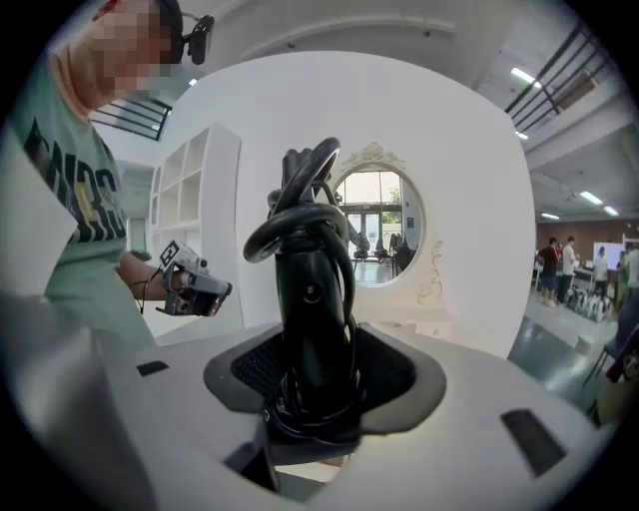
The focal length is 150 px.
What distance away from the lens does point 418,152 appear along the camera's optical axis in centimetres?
54.9

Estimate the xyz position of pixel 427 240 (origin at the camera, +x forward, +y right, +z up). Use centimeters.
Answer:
(58.3, 46.2, 5.1)

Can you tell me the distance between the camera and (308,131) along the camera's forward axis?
27.61 inches

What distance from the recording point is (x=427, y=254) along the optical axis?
589 millimetres

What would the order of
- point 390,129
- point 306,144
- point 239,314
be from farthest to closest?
1. point 239,314
2. point 306,144
3. point 390,129

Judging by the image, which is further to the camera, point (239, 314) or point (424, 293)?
point (239, 314)

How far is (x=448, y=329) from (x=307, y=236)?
30.03 inches

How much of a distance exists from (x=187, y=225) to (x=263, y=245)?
0.998 metres

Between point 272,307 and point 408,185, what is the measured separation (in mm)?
986

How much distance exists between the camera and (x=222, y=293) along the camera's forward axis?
0.805ft

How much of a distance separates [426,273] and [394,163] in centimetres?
52.3

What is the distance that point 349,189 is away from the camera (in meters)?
0.688

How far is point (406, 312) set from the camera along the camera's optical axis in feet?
2.040

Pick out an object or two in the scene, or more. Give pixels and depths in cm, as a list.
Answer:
- hair dryer [312,290]: 8.3 cm

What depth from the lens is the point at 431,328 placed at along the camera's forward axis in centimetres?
50.3

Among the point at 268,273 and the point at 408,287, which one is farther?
the point at 268,273

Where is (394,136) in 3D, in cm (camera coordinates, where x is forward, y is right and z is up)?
(56.6, 34.1, 54.5)

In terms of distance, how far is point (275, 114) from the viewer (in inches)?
29.86
